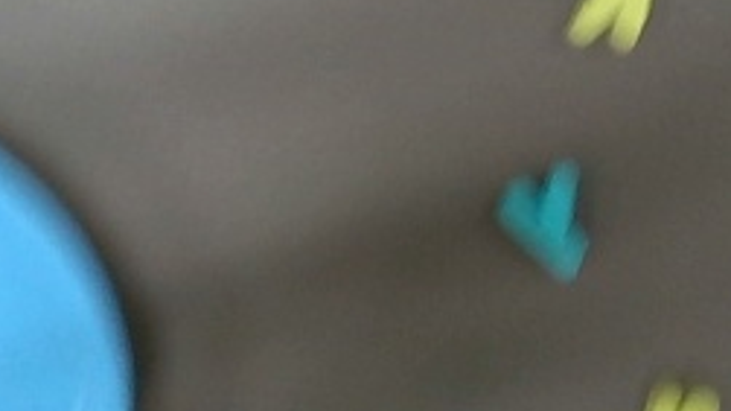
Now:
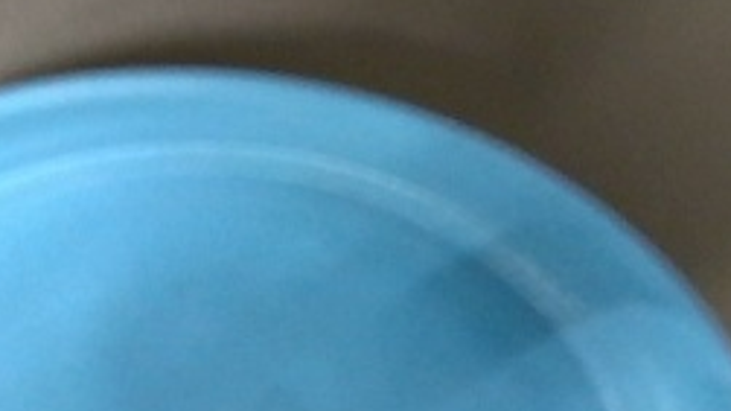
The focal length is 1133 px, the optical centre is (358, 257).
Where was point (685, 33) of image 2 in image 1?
[121, 138]
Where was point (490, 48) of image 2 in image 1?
[23, 125]
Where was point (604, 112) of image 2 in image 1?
[78, 168]
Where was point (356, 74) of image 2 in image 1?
out of view
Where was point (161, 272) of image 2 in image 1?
out of view
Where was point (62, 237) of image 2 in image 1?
out of view
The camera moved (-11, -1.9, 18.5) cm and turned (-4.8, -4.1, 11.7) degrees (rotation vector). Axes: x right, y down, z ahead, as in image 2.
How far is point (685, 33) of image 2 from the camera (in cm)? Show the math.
Same point in image 1: (121, 138)
Lens distortion: small
Without the rotation = (121, 138) rotated by (4.8, 4.1, -11.7) degrees = (173, 86)
Shift in x = 173 − 685 = -512 px
Pixels from centre = 173 − 358 = -185 px
Depth = (focal length × move right − pixels from centre × move ahead) ÷ shift = (1133 × (-11) − (-185) × 18.5) ÷ (-512) = (-12463 − (-3422.5)) ÷ (-512) = -9040.5 ÷ (-512) = 17.7 cm
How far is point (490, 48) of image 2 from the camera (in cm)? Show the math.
Same point in image 1: (23, 125)
Lens distortion: small
Without the rotation = (23, 125) rotated by (4.8, 4.1, -11.7) degrees = (77, 94)
Shift in x = 77 − 490 = -413 px
Pixels from centre = 77 − 358 = -281 px
Depth = (focal length × move right − pixels from centre × move ahead) ÷ shift = (1133 × (-11) − (-281) × 18.5) ÷ (-413) = (-12463 − (-5198.5)) ÷ (-413) = -7264.5 ÷ (-413) = 17.6 cm
